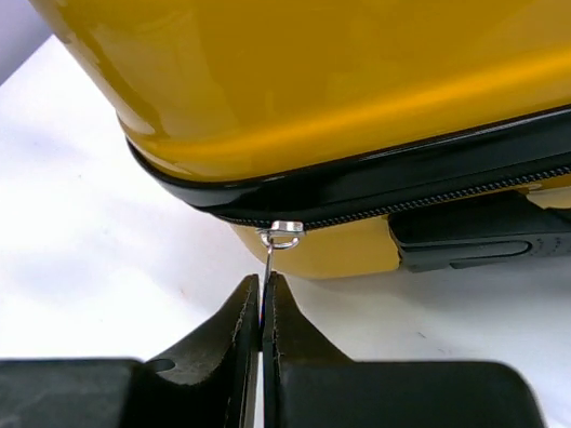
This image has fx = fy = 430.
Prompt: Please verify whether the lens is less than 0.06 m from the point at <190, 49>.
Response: No.

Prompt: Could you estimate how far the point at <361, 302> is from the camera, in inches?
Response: 9.3 in.

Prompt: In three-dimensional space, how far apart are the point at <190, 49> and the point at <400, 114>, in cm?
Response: 5.2 cm.

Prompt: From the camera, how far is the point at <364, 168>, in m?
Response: 0.117 m.

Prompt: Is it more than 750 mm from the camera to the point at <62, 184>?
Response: No.

